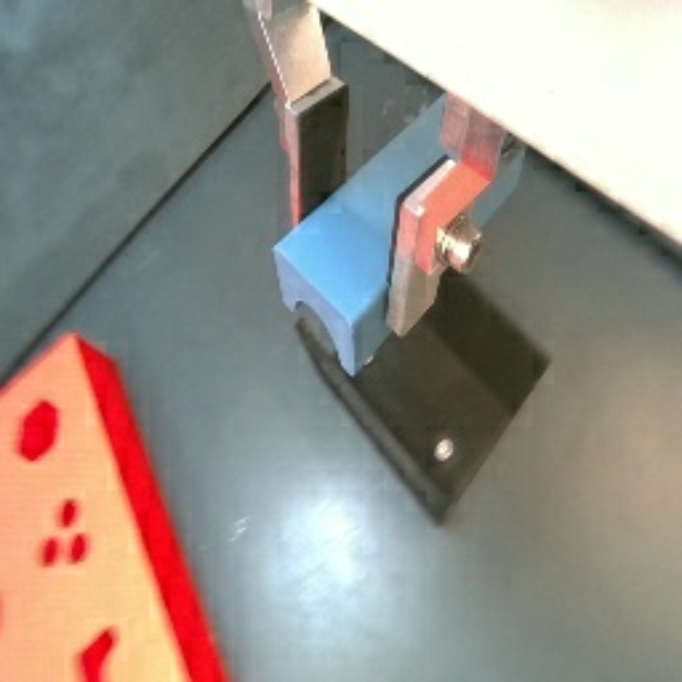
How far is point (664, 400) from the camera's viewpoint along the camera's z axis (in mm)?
278

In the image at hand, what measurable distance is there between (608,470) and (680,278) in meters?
0.12

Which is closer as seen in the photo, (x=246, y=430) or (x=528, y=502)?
(x=528, y=502)

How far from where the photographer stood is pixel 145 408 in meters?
0.34

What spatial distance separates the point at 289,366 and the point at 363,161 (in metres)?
0.16

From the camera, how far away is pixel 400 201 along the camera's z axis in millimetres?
113

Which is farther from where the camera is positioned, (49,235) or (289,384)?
(49,235)

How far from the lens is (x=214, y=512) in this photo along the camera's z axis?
310 mm

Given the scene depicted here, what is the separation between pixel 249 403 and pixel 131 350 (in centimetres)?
11.9

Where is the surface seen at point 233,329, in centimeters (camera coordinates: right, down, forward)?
(-8.4, -0.9, 35.1)

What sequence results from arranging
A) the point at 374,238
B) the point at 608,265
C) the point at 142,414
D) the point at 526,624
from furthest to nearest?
the point at 142,414, the point at 608,265, the point at 526,624, the point at 374,238

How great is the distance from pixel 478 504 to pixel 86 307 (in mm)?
359

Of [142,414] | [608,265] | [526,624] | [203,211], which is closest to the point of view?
[526,624]

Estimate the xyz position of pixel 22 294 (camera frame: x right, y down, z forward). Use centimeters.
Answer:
(-27.5, -3.3, 36.6)

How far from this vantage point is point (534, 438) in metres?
0.29

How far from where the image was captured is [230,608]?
0.29 meters

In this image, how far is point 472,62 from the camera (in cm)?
7.2

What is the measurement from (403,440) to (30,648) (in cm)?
25.5

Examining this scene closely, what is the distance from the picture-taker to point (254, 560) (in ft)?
0.97

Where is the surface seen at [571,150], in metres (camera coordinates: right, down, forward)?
(0.038, -0.023, 0.066)

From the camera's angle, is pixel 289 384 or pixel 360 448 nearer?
pixel 360 448

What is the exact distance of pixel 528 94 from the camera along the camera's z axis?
67 millimetres

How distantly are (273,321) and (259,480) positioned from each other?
9.8 cm
